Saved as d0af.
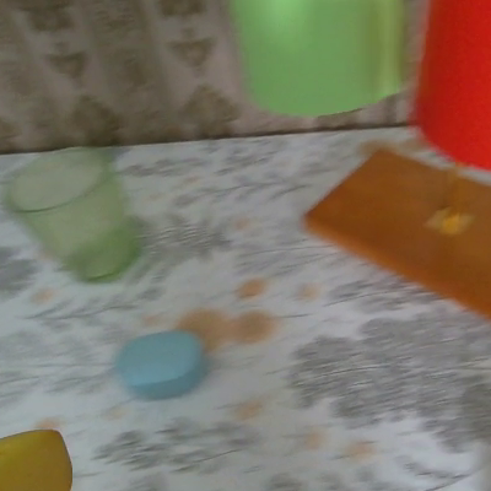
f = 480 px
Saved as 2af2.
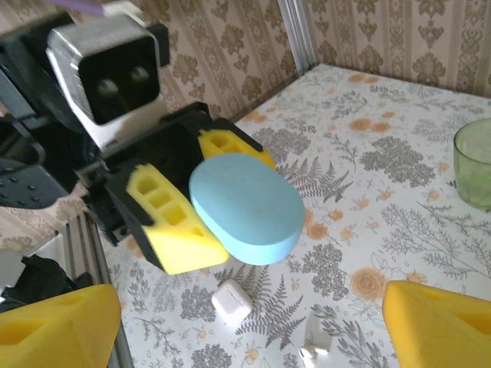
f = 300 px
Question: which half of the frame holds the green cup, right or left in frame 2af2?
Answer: right

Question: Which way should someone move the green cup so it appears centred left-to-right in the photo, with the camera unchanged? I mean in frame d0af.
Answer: right

